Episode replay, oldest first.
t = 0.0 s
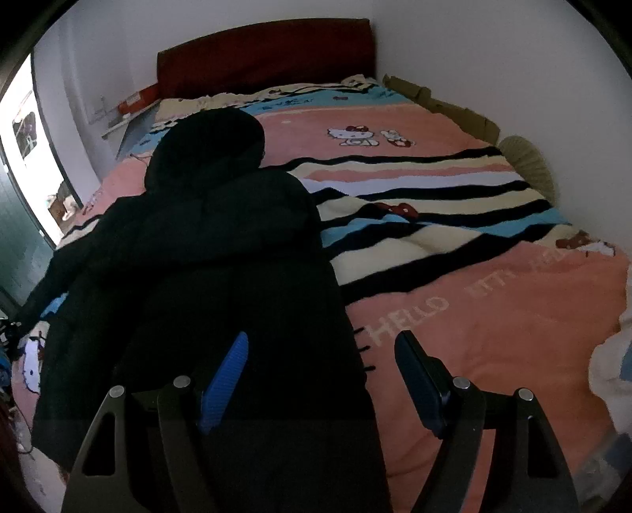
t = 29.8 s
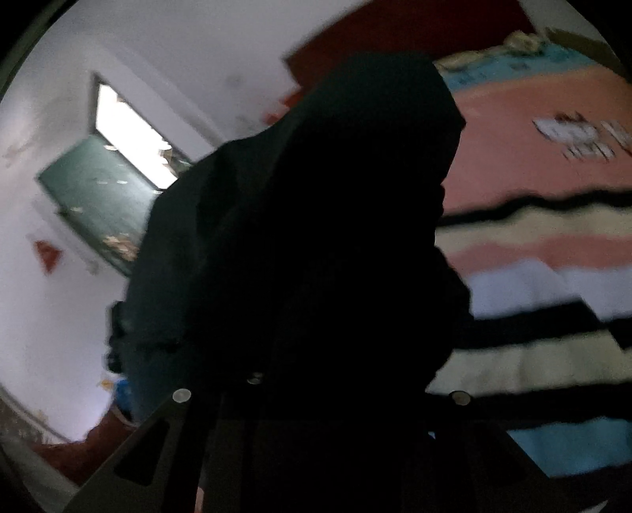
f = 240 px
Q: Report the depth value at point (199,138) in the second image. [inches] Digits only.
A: 43.5
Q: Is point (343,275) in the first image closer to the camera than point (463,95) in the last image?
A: yes
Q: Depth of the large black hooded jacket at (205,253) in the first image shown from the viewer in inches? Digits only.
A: 11.6
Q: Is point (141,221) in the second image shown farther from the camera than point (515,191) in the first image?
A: yes
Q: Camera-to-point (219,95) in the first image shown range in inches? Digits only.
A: 45.1
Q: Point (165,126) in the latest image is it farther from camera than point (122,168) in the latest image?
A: no
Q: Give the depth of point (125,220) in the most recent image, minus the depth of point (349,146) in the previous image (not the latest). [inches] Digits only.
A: 32.0
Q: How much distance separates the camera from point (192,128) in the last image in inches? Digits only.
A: 41.2
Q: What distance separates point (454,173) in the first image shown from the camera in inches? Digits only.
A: 19.3
